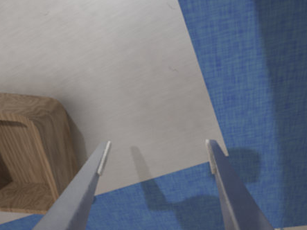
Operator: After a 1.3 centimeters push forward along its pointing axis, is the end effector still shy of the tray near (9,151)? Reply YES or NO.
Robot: YES
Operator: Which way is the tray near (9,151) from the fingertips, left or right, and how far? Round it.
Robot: 17 centimeters left
